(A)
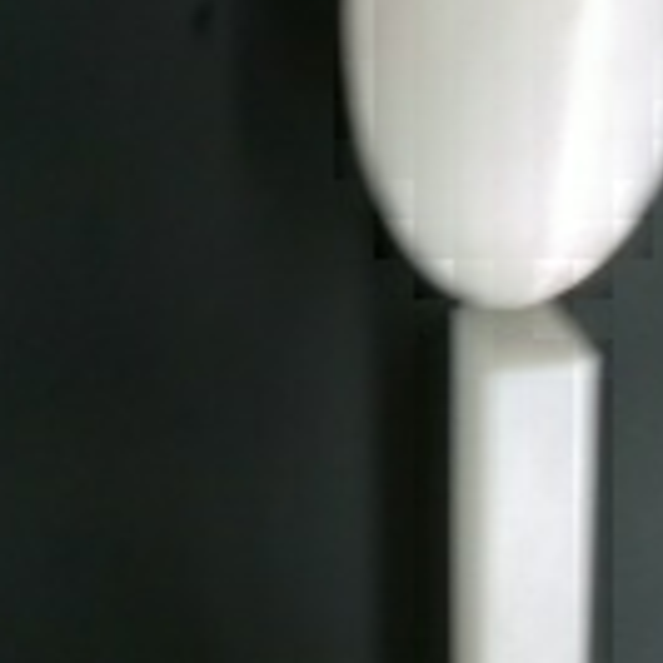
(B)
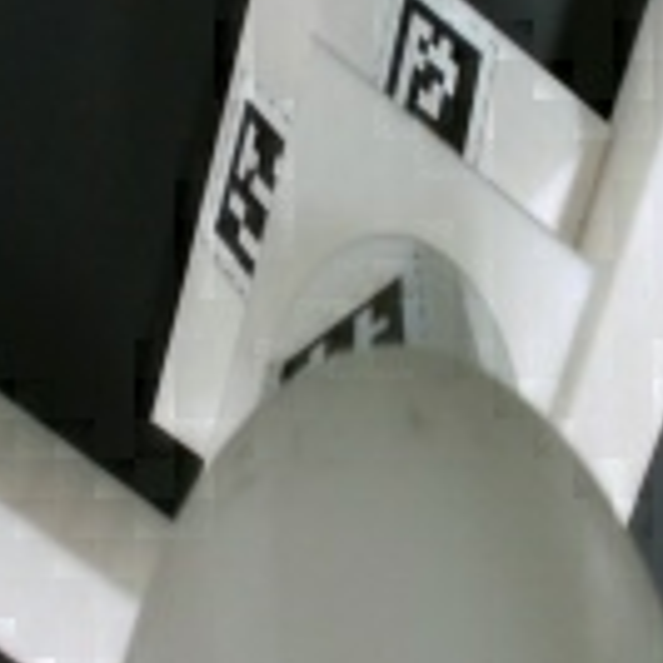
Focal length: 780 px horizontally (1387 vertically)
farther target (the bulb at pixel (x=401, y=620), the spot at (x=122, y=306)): The spot at (x=122, y=306)
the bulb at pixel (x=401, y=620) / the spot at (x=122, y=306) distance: 14.8 centimetres
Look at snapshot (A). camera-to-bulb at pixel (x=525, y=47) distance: 12.2 centimetres
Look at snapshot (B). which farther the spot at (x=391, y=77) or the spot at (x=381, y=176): The spot at (x=391, y=77)
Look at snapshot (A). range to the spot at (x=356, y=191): 17.2 centimetres
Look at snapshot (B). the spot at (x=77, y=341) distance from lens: 20.6 centimetres
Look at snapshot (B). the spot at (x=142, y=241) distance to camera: 20.2 centimetres
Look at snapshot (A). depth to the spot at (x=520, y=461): 15.3 centimetres
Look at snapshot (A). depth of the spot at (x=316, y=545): 18.4 centimetres
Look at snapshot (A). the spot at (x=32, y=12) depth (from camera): 16.2 centimetres
